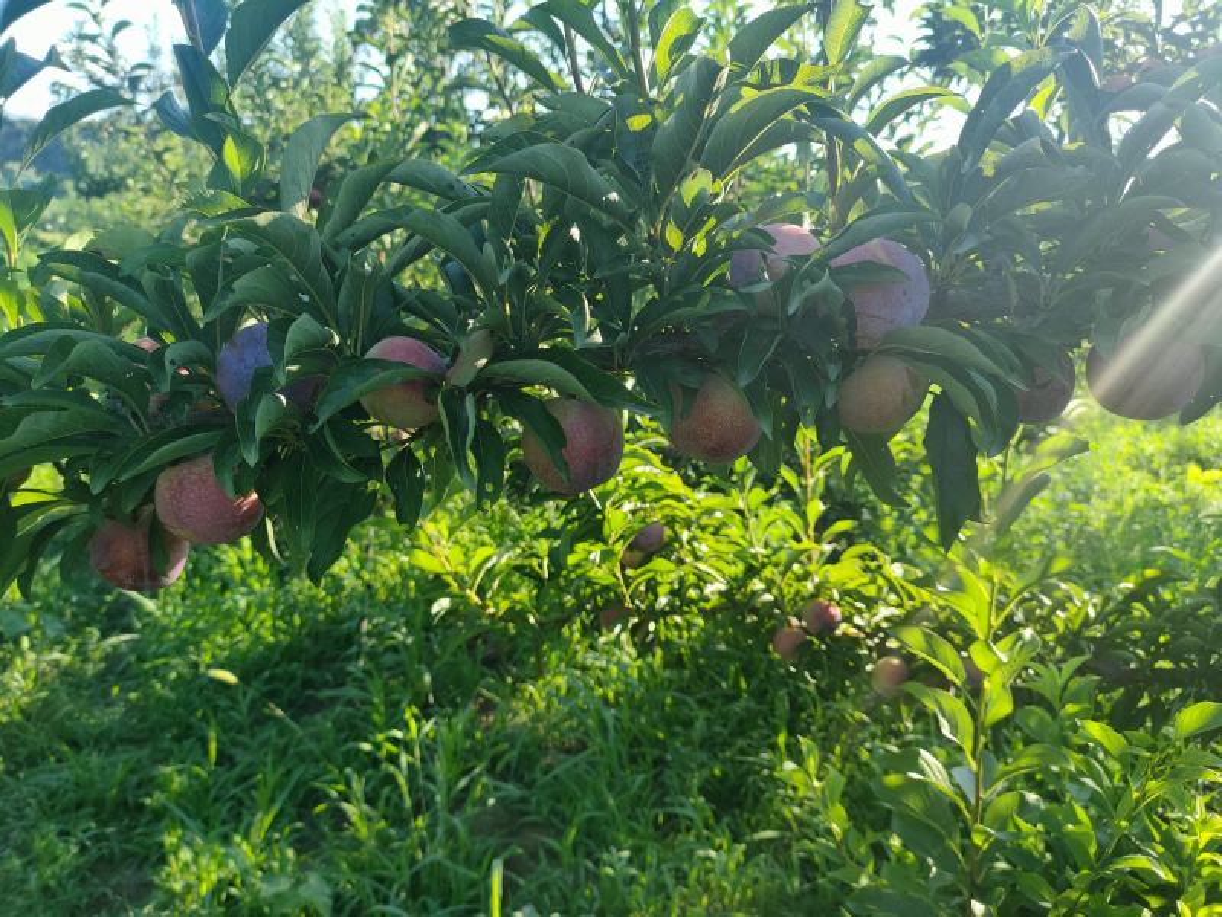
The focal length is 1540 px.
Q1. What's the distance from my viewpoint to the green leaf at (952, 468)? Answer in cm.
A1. Its depth is about 80.1 cm.

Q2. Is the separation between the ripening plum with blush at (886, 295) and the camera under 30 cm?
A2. no

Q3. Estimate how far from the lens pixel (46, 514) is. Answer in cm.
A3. 84.3 cm.

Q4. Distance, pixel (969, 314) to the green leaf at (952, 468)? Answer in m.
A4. It comes to 0.081 m.

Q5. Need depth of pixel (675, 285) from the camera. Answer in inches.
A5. Approximately 28.9 in.

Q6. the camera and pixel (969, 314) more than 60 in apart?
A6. no

